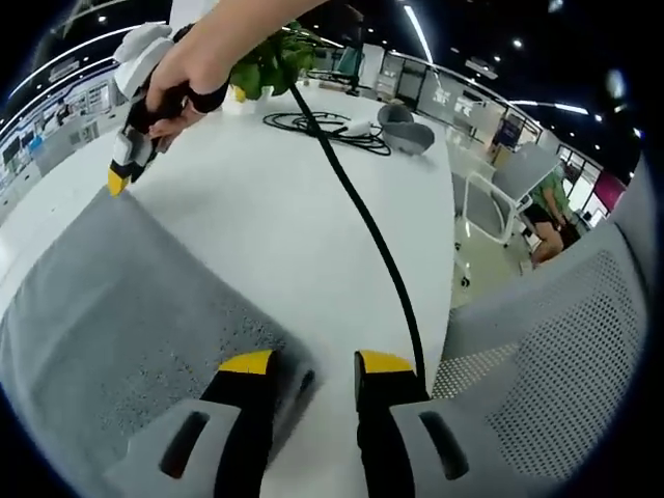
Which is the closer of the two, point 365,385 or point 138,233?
point 365,385

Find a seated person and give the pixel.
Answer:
(548,213)

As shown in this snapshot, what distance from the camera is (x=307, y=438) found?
0.092 metres

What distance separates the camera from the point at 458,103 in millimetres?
3864

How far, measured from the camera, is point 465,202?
33.07 inches

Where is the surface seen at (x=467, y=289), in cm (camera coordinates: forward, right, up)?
(127.2, 98.9, -25.5)

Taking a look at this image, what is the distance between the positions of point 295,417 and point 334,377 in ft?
0.119

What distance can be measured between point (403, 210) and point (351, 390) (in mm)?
220

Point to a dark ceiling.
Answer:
(581,43)

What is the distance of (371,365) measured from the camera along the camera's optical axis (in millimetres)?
92

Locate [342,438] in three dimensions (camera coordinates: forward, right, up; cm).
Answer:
(9.4, 1.1, -10.8)

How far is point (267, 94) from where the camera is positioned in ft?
1.630

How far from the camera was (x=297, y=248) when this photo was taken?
189 mm

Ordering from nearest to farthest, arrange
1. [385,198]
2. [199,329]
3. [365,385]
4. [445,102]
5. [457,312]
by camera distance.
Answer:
[365,385], [199,329], [457,312], [385,198], [445,102]

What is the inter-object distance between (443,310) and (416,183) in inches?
9.43

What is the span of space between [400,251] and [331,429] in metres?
0.170

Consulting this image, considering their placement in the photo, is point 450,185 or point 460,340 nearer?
point 460,340

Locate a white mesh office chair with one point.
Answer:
[565,342]

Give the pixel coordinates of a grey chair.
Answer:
[514, 187]

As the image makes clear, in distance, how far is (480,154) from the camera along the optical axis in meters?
3.656

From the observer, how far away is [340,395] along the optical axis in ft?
0.373
